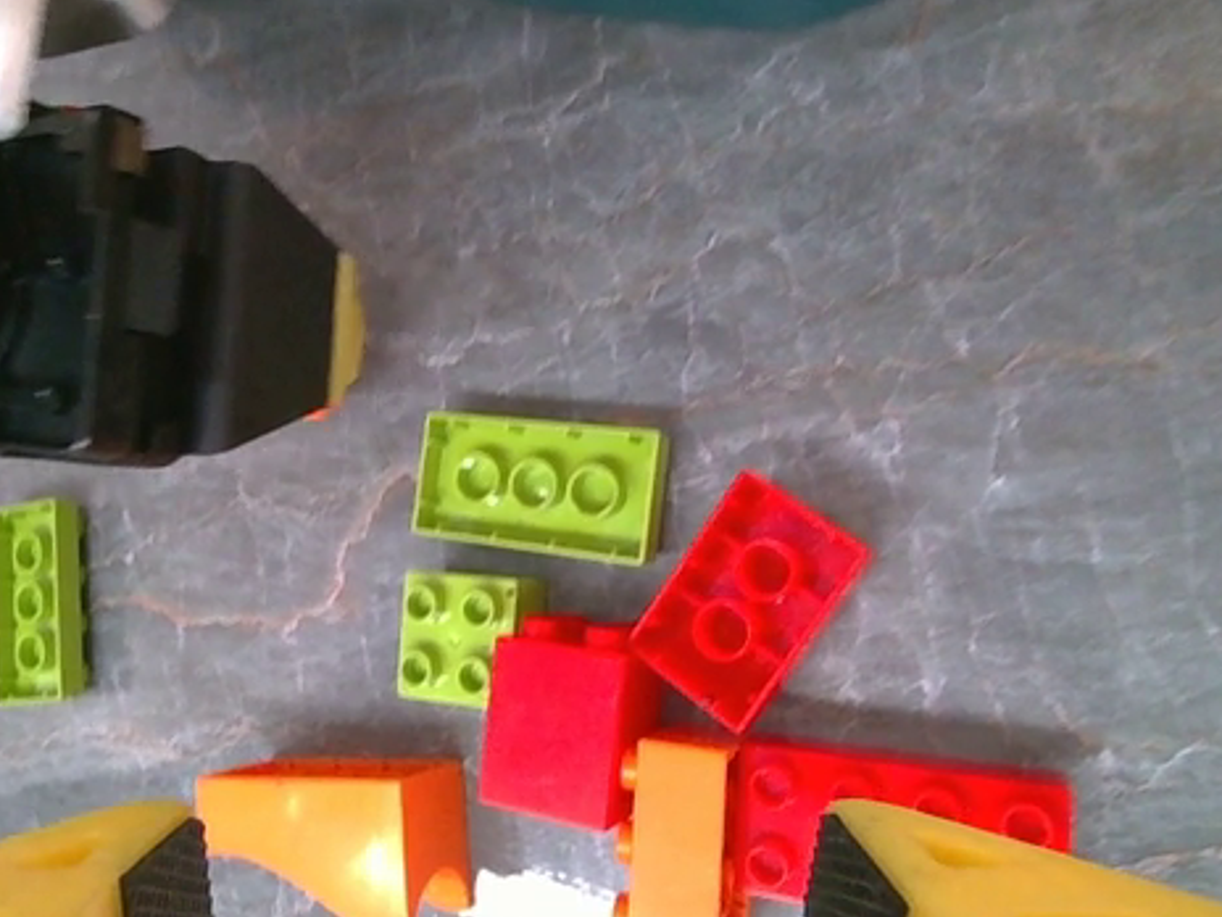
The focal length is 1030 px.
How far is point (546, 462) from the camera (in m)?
0.26
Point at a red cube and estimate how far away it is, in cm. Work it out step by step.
Pixel: (567, 728)
Edges: (555, 821), (587, 623)
Apparent span = √((587 − 555)² + (821 − 623)²) = 201 px
Real span ≈ 4.4 cm
Distance from the camera = focal length × real span / apparent span = 1030 × 4.4 / 201 = 22.5 cm
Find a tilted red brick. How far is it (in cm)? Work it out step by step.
Pixel: (749, 596)
Edges: (684, 693), (810, 508)
Apparent span = √((810 − 684)² + (693 − 508)²) = 224 px
Real span ≈ 4.8 cm
Distance from the camera = focal length × real span / apparent span = 1030 × 4.8 / 224 = 22.1 cm
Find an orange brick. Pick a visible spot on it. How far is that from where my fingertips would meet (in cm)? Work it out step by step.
Where the fingertips would meet: at (507, 847), depth ≈ 9.3 cm
Orange brick: at (691, 852), depth ≈ 21.1 cm
Ahead = object depth − fingertip depth = 21.1 − 9.3 = 11.8 cm
Right of the fingertips ≈ 3.8 cm
Down from the fingertips ≈ 4.5 cm
Distance = √(ahead² + right² + down²) = √(11.8² + 3.8² + 4.5²) = 13.2 cm
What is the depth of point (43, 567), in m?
0.33
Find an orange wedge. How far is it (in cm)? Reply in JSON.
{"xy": [341, 833], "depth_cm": 24.8}
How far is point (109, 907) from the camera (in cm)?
7.3
